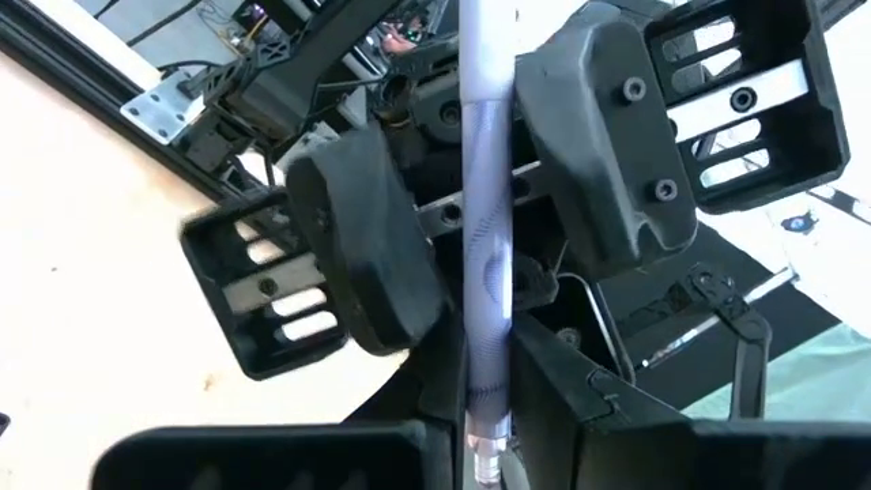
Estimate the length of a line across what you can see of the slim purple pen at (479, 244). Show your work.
Physical span ≈ 1.0 cm
Edges: (462, 244), (511, 245)
Span in pixels = √((511 − 462)² + (245 − 244)²) = 49 px
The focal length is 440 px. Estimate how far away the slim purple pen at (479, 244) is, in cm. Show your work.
Distance from the camera = focal length × physical span ÷ span in pixels = 440 × 1.0 ÷ 49 = 9.0 cm
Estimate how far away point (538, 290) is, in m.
0.143
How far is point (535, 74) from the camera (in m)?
0.095
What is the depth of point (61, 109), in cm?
39.6
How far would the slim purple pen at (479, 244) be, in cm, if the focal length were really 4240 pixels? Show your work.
Distance from the camera = focal length × physical span ÷ span in pixels = 4240 × 1.0 ÷ 49 = 86.5 cm
